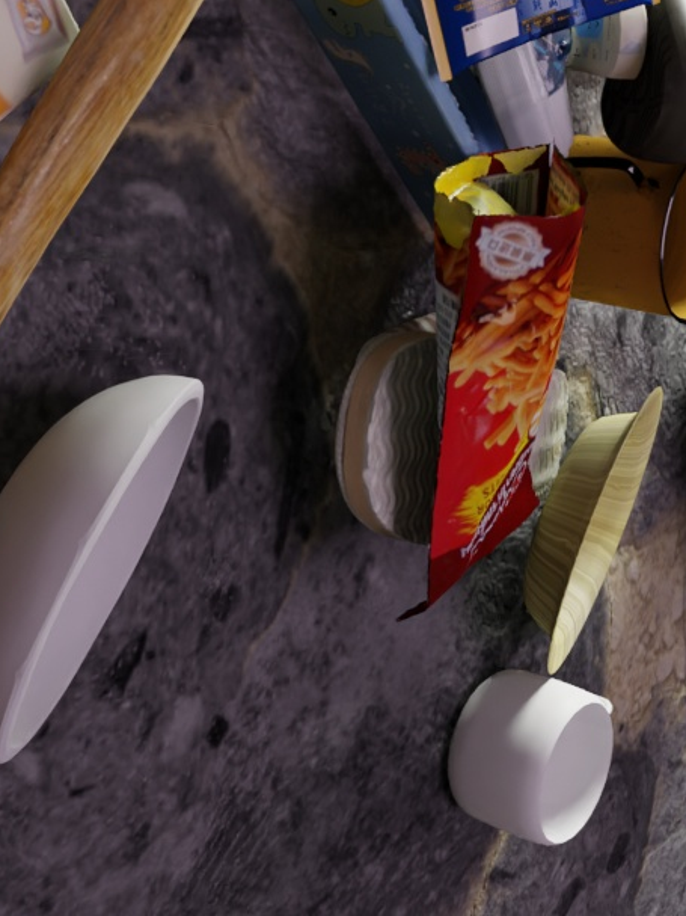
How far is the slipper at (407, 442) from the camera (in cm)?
72.9
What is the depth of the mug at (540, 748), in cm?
84.8
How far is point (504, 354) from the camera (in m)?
0.613
